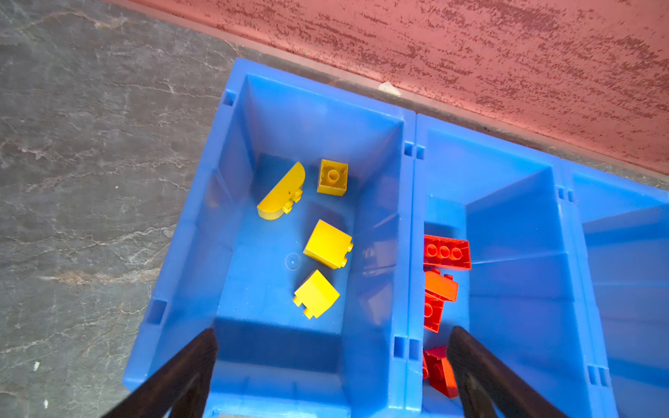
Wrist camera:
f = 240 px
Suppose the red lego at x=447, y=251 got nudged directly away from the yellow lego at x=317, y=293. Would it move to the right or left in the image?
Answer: right
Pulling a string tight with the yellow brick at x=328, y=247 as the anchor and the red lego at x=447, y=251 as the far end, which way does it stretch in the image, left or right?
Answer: right
